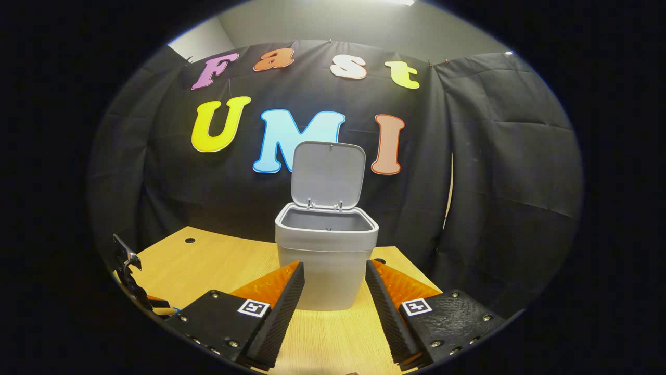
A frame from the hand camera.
The front-to-back separation from the point at (330,143) back to the point at (422,208) is 33.7 cm.
The distance between the lens and the bin at (325,260) is 27.8 cm.
Depth comparison of the point at (304,259) and the point at (230,112): the farther is the point at (230,112).
The point at (369,214) appears at a camera distance of 74.4 cm.
The estimated distance from the point at (369,214) to the bin at (325,260) is 49.9 cm.
